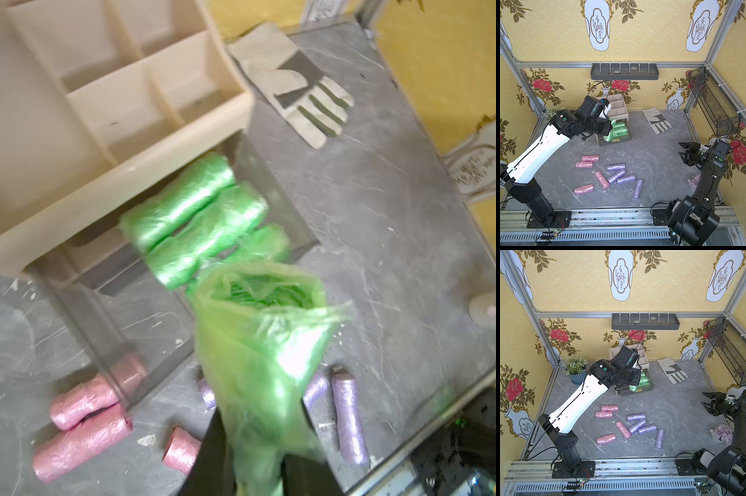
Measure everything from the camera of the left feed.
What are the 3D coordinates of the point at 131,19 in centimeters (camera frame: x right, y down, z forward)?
(-8.6, -15.9, 20.5)

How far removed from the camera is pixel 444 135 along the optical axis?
1.925 feet

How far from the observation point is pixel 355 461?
0.378 metres

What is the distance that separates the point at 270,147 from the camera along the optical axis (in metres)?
0.486

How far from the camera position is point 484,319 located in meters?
0.464

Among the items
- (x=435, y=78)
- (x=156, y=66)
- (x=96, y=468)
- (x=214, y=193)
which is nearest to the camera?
(x=156, y=66)

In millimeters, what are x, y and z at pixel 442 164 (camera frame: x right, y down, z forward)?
(421, -168, 585)

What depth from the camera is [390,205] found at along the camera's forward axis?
1.673ft

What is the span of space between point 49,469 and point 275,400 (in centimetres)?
39.3

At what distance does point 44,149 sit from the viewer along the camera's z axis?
0.634 ft

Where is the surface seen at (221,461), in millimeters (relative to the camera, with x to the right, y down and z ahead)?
(-6, 45, 64)

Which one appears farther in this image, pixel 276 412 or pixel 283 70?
pixel 283 70

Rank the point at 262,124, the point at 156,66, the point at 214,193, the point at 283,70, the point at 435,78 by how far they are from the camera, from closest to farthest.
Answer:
the point at 156,66, the point at 214,193, the point at 262,124, the point at 283,70, the point at 435,78

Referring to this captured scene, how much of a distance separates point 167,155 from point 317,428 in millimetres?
406

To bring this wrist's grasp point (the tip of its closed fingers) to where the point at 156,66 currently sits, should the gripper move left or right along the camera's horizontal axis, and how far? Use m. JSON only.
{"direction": "left", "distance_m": 0.066}

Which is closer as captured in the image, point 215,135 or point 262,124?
point 215,135

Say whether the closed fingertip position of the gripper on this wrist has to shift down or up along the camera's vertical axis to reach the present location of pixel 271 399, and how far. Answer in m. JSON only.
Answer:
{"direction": "up", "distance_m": 0.018}

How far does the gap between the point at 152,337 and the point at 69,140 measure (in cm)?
27.0

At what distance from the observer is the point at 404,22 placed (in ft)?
1.893

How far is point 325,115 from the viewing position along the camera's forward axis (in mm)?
521

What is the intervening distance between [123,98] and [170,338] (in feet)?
0.969

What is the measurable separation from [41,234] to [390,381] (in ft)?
1.604

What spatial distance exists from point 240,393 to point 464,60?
0.707 metres

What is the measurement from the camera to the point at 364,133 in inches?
21.15

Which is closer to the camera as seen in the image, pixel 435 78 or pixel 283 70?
pixel 283 70

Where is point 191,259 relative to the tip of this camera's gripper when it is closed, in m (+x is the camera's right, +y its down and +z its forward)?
(-0.049, -0.039, 0.136)

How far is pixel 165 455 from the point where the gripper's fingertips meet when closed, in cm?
32.2
